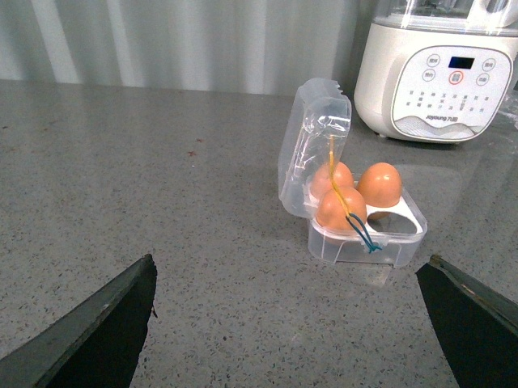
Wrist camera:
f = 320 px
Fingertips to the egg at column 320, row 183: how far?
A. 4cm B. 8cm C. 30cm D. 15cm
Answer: D. 15cm
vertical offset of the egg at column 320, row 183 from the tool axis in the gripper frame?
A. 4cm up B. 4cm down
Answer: B. 4cm down
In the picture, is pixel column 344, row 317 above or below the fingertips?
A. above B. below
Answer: B. below
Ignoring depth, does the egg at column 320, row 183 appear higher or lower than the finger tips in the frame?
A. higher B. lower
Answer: A. higher
